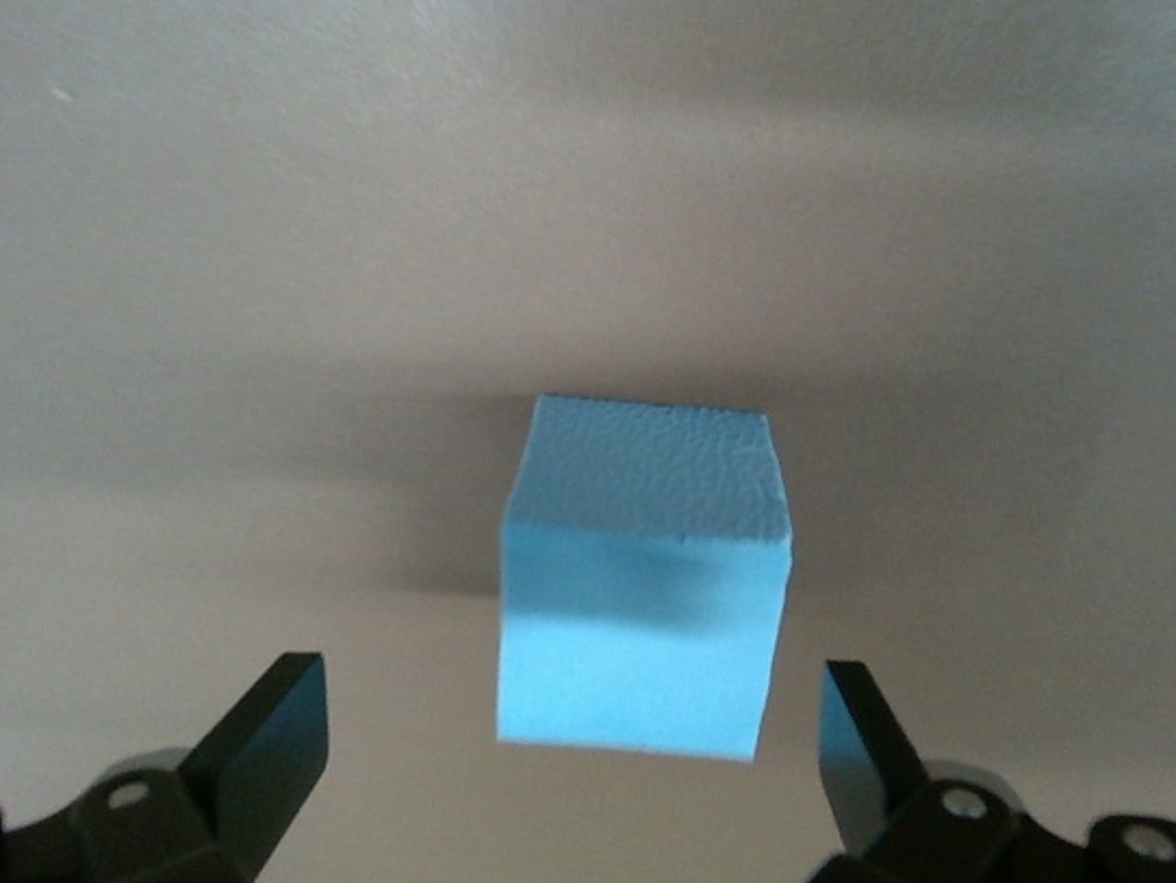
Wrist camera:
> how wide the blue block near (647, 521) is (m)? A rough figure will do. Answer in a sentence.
To fit around the blue block near (647, 521), the fingers should spread 0.05 metres.
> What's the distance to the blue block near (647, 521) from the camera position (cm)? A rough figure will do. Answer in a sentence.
Relative to the camera, the blue block near (647, 521) sits at a depth of 16 centimetres.
